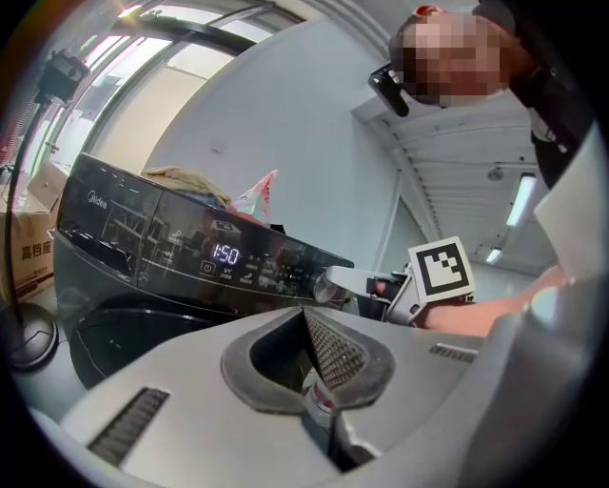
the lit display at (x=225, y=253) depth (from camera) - 17.7 cm
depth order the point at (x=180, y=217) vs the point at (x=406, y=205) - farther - The point at (x=406, y=205)
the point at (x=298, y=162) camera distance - 100.4 cm
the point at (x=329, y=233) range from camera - 125.0 cm
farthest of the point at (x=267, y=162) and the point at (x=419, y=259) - The point at (x=267, y=162)
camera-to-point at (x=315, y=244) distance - 118.9 cm
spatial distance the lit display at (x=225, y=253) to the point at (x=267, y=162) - 91.3 cm
